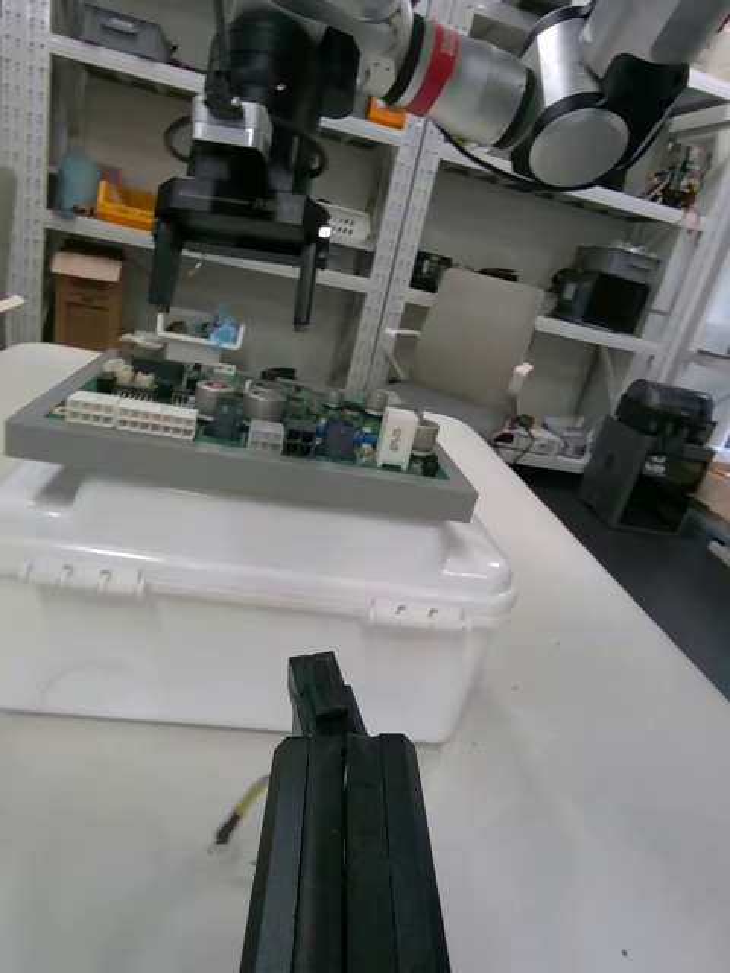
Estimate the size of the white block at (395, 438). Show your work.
True size ≈ 2.5 cm
Endpoints: (390, 464), (403, 409)
Size in pixels = √((403 − 390)² + (464 − 409)²) = 57 px
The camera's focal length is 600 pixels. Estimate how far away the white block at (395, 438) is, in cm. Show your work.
Depth = focal length × true size ÷ size in pixels = 600 × 2.5 ÷ 57 = 26.3 cm
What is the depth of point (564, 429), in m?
3.225
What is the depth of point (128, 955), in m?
0.200
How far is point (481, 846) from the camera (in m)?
0.271
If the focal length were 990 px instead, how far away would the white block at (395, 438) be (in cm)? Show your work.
Depth = focal length × true size ÷ size in pixels = 990 × 2.5 ÷ 57 = 43.4 cm
